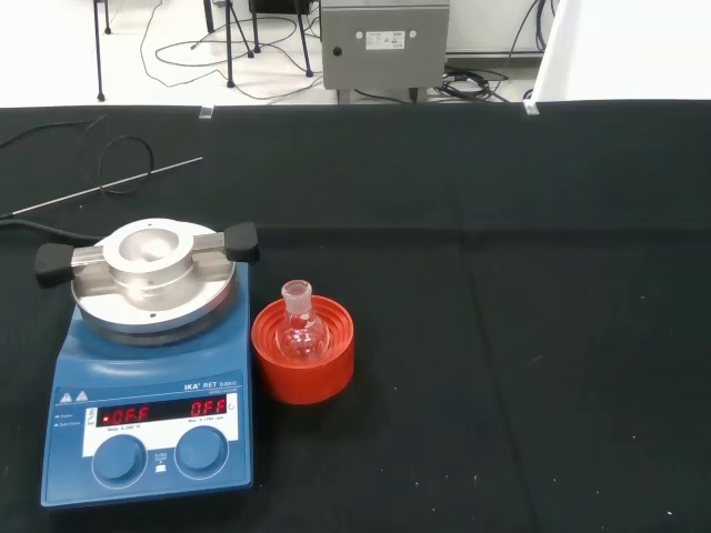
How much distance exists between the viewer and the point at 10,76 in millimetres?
2584

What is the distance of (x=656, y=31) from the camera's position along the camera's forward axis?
5.327ft

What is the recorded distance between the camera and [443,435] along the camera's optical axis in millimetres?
593

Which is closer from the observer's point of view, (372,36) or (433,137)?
(433,137)

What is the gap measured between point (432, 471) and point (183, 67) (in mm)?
2489

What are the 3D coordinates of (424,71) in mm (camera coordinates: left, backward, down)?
(-229, -2346, -677)

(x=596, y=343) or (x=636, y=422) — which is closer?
(x=636, y=422)

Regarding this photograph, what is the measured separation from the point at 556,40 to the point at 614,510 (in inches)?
66.50

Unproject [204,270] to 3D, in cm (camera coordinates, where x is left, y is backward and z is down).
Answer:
(13.8, -61.1, 0.3)

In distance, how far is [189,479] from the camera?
20.57 inches

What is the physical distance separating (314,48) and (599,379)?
2.507m

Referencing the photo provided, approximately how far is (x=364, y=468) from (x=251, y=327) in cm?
19.3

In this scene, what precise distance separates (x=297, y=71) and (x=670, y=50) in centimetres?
152.1

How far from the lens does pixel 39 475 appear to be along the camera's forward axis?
0.559m

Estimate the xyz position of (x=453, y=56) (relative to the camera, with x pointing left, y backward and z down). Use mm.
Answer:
(-386, -2763, -859)

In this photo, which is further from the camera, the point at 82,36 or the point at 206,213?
the point at 82,36

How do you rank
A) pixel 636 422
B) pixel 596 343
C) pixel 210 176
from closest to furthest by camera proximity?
pixel 636 422 → pixel 596 343 → pixel 210 176

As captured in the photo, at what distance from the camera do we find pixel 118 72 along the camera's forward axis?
268.3 cm

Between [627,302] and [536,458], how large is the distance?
235mm

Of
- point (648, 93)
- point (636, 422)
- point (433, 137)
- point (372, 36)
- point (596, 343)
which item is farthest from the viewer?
point (372, 36)

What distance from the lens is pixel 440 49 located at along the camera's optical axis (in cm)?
229.8

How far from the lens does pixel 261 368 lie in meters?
0.610

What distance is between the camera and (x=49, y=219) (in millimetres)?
821
